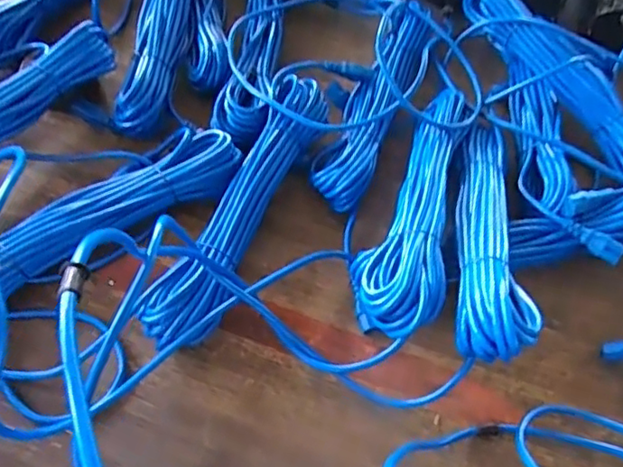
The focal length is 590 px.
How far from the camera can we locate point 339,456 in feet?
1.804

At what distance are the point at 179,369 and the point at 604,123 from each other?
588 mm

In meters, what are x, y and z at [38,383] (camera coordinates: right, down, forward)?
(-0.246, 0.135, 0.527)

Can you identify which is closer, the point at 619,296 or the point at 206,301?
the point at 206,301

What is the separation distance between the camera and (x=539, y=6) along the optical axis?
842 millimetres

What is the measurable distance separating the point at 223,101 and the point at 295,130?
0.100 meters

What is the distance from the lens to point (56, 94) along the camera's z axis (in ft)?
2.211

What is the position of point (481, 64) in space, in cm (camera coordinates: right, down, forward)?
(25.3, -25.1, 86.8)

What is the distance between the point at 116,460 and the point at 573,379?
45.8 centimetres

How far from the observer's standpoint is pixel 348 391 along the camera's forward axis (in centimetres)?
58.1

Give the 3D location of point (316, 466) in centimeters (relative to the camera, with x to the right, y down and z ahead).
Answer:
(0.5, 21.7, 54.5)

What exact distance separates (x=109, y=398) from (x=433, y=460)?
1.002 feet

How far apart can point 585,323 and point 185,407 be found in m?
0.431

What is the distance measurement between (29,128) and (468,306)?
0.535 m

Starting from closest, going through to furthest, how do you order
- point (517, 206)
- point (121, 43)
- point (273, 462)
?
point (273, 462), point (517, 206), point (121, 43)

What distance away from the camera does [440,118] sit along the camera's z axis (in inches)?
27.77

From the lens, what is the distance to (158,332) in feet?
1.828

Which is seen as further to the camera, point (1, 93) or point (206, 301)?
point (1, 93)

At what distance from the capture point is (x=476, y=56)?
2.862ft

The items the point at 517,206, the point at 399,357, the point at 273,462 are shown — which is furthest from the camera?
the point at 517,206

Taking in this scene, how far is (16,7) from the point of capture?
2.480 feet

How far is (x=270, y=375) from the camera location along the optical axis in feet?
1.914
